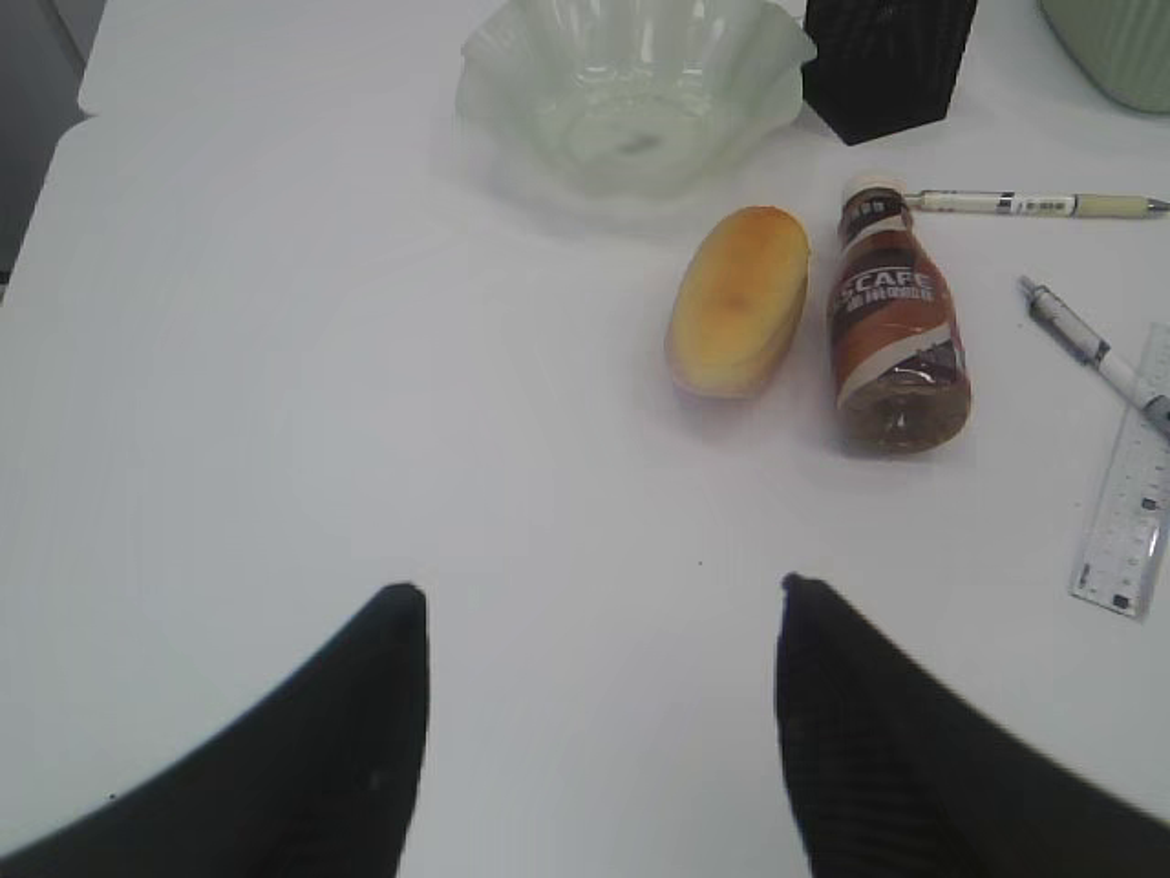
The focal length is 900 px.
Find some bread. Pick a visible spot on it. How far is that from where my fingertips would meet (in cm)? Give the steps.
Where the fingertips would meet: pixel (602, 646), depth: about 12.0 cm
Bread: pixel (735, 297), depth: about 40.5 cm
Forward = object depth - fingertip depth = 40.5 - 12.0 = 28.5 cm
Right of the fingertips: about 6.5 cm
Down from the fingertips: about -8.2 cm
Straight-line distance = sqrt(forward^2 + right^2 + down^2) = sqrt(28.5^2 + 6.5^2 + (-8.2)^2) = 30.4 cm
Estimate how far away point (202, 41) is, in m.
0.704
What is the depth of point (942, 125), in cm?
57.9
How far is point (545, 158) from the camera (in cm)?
56.3
